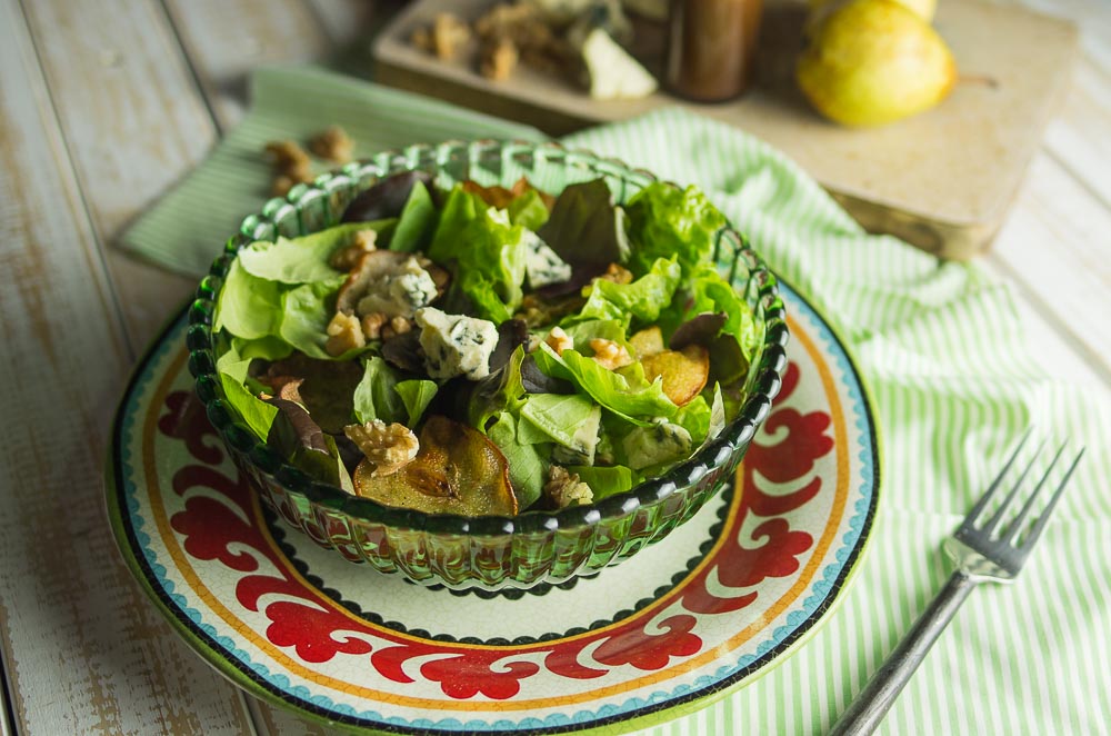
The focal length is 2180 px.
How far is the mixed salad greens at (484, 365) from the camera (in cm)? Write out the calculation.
Opposite edges: (211, 324), (761, 345)
Physical size ≈ 20.6 cm
Size in pixels = √((761 − 211)² + (345 − 324)²) = 550 px
Depth = focal length × physical size / size in pixels = 2180 × 20.6 / 550 = 81.7 cm
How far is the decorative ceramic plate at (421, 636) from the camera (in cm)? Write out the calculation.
Opposite edges: (115, 539), (877, 496)
Physical size ≈ 27.7 cm
Size in pixels = √((877 − 115)² + (539 − 496)²) = 763 px
Depth = focal length × physical size / size in pixels = 2180 × 27.7 / 763 = 79.1 cm
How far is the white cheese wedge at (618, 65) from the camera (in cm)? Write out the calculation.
Opposite edges: (586, 36), (651, 95)
Physical size ≈ 4.4 cm
Size in pixels = √((651 − 586)² + (95 − 36)²) = 88 px
Depth = focal length × physical size / size in pixels = 2180 × 4.4 / 88 = 109.0 cm
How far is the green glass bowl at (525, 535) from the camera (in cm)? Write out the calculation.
Opposite edges: (189, 362), (786, 362)
Physical size ≈ 21.0 cm
Size in pixels = 786 − 189 = 597 px
Depth = focal length × physical size / size in pixels = 2180 × 21.0 / 597 = 76.7 cm
